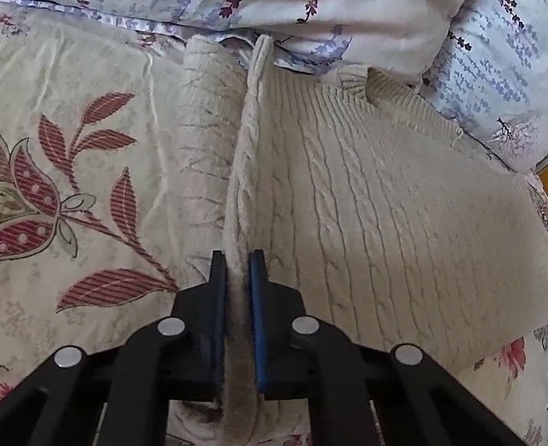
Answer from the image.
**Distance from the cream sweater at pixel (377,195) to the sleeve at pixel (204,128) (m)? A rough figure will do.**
Approximately 0.11 metres.

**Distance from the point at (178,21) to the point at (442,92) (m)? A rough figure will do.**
Approximately 0.30 metres.

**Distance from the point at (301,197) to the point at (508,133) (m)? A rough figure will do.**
Approximately 0.43 metres.

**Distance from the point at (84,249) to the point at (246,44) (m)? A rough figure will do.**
Approximately 0.19 metres.

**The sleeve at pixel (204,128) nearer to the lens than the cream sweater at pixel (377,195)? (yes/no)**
yes

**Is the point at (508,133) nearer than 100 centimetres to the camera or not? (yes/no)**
yes

